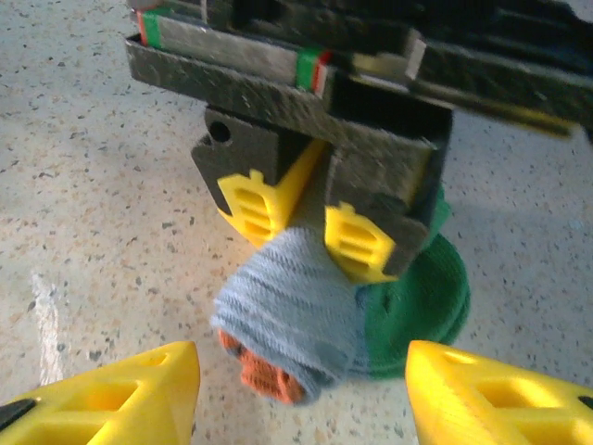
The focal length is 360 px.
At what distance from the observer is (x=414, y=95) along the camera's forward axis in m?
0.063

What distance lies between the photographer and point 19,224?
0.148 metres

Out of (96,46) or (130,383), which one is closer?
(130,383)

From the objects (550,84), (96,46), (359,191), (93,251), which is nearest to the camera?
(550,84)

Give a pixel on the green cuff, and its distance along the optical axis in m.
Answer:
(417, 307), 0.165 m

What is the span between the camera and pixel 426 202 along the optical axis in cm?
8.1

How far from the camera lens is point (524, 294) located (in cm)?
18.1

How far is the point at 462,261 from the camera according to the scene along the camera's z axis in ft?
0.556

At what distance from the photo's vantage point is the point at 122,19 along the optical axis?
0.659 ft

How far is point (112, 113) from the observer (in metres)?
0.177

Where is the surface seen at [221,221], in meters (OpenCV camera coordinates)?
(-0.035, -0.002, 0.166)

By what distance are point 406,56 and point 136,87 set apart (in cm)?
16.5

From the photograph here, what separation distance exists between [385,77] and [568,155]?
0.224 meters

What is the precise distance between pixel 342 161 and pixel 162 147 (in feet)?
0.420

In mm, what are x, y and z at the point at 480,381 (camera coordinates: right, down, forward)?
(36, 30, 70)

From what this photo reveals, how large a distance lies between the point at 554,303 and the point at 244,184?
175 mm

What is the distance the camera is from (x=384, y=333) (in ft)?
0.519

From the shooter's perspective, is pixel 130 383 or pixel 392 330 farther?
pixel 392 330
